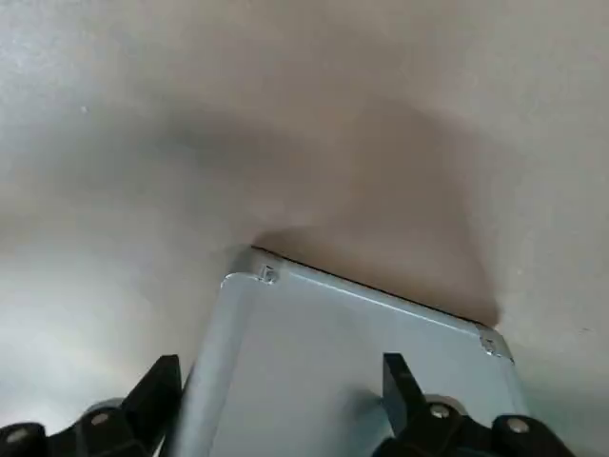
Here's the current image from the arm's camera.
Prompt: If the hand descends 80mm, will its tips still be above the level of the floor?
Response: no

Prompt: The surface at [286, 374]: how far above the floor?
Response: approx. 67mm

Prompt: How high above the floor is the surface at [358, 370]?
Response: approx. 56mm

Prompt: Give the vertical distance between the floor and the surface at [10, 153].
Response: approx. 0mm

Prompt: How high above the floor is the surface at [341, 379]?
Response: approx. 62mm

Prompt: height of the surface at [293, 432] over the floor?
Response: approx. 86mm

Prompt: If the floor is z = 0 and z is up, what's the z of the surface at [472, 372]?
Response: approx. 39mm

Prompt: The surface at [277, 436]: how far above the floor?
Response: approx. 89mm

